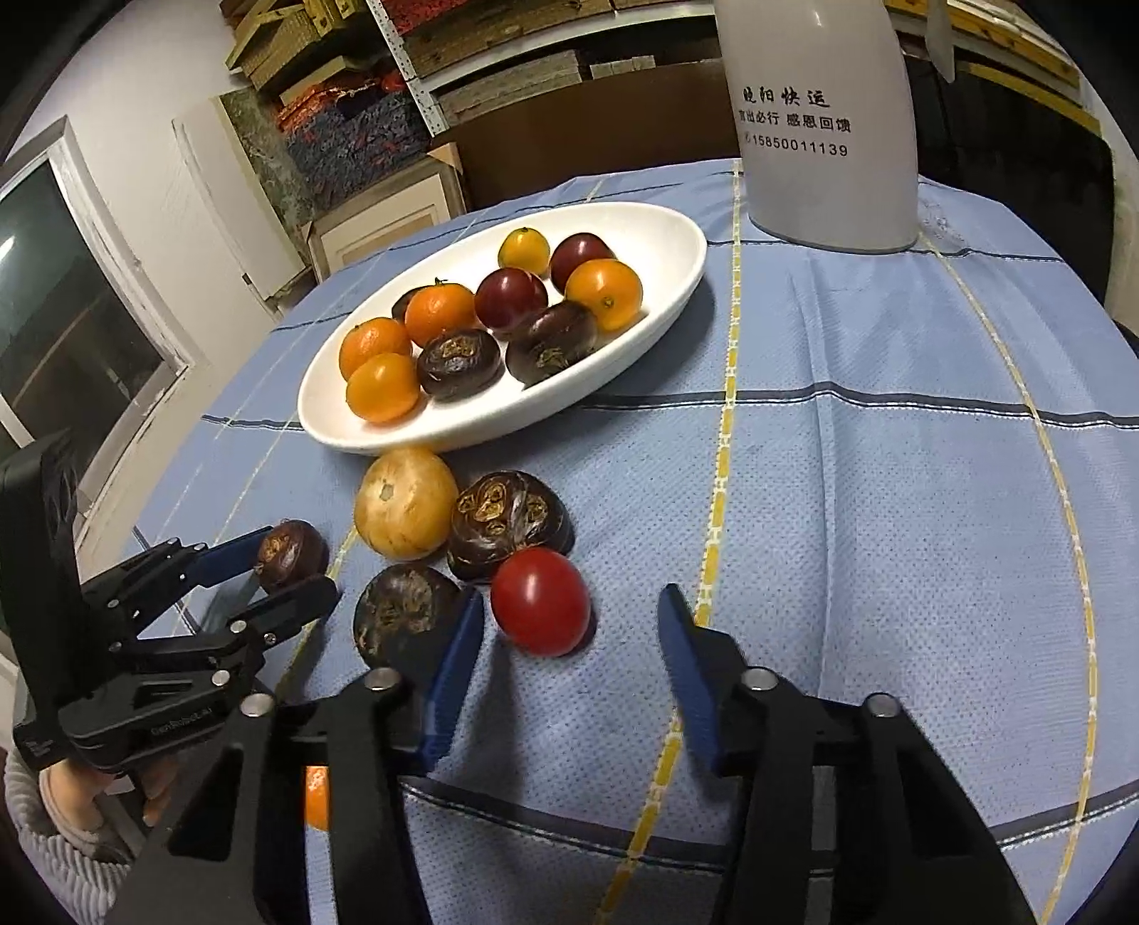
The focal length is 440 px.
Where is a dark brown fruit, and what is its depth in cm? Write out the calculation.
Location: (507, 511)
Edges: (447, 542), (560, 501)
Span in the image = √((560 - 447)² + (542 - 501)²) = 120 px
Physical span ≈ 4.1 cm
Distance from the camera = focal length × physical span / span in the image = 440 × 4.1 / 120 = 15.0 cm
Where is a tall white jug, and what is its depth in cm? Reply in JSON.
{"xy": [828, 194], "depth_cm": 19.6}
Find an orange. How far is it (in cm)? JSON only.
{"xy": [381, 335], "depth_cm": 22.1}
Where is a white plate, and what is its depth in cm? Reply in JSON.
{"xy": [658, 242], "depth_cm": 23.6}
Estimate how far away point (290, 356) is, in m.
0.397
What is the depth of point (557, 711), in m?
0.117
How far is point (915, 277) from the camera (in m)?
0.186
